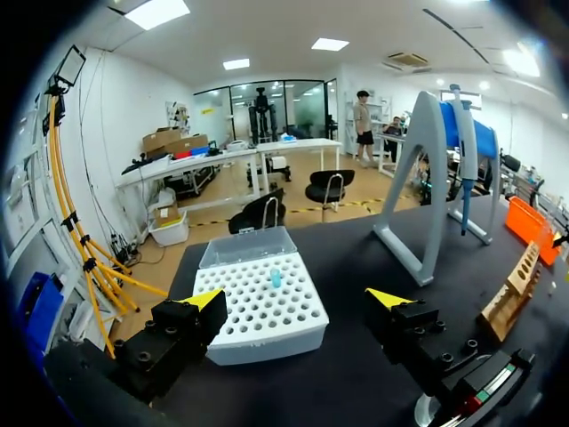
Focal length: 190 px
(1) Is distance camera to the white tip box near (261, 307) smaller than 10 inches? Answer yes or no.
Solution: yes
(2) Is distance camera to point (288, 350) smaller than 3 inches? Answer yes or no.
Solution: no
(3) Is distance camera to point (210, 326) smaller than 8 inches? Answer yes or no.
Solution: yes
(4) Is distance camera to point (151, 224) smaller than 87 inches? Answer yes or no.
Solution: yes
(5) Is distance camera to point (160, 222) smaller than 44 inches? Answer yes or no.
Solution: no
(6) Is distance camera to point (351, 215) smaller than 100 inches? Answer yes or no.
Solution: yes
